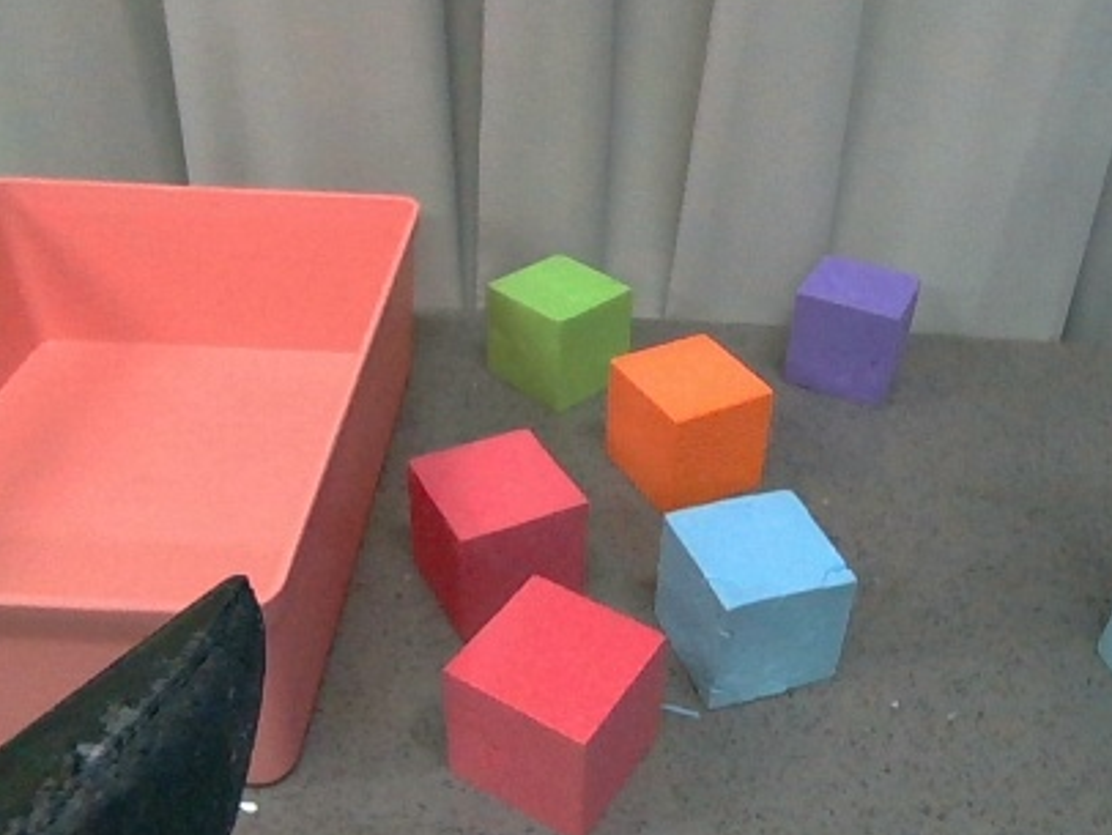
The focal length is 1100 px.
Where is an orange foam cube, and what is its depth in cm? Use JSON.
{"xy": [686, 412], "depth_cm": 53.0}
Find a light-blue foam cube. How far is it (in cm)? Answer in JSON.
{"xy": [754, 609], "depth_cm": 42.4}
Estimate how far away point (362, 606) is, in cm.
49.0
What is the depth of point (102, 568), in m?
0.504
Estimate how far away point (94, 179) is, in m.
0.683
